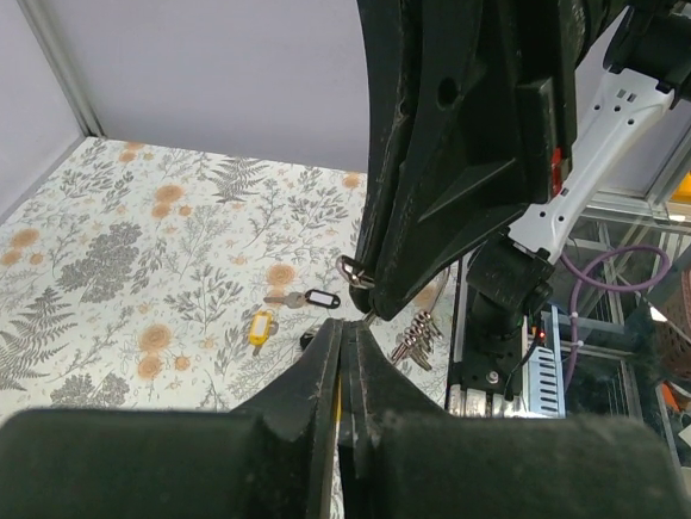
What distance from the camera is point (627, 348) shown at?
2.062 ft

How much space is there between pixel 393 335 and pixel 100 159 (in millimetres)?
619

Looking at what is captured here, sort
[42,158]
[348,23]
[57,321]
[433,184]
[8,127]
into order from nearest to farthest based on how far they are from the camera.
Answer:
[433,184] < [57,321] < [348,23] < [8,127] < [42,158]

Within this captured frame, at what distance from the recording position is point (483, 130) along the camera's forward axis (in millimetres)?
173

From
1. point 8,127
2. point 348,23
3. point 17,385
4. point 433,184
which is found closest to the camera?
point 433,184

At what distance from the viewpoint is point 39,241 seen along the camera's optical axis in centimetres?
69.9

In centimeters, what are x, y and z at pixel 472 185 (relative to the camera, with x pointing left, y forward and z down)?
(-4.7, 17.3, -2.8)

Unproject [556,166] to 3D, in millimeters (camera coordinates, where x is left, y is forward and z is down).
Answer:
(-82, 180, -36)

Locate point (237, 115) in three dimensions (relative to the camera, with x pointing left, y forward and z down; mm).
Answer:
(192, 833, -257)

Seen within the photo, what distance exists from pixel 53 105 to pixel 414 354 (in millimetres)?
764

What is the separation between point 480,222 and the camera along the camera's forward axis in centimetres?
18.8

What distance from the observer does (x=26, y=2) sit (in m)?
0.740

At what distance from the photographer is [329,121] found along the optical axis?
31.59 inches

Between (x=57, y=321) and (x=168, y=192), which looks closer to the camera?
(x=57, y=321)

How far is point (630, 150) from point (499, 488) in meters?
0.832

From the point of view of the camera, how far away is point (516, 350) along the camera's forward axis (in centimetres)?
55.8

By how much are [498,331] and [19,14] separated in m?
0.865

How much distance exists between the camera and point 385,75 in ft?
0.547

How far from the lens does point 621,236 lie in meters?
0.757

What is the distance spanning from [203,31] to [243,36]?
0.067 meters

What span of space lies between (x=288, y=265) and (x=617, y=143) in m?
0.424

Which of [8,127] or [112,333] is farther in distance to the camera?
[8,127]

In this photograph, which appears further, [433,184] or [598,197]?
[598,197]
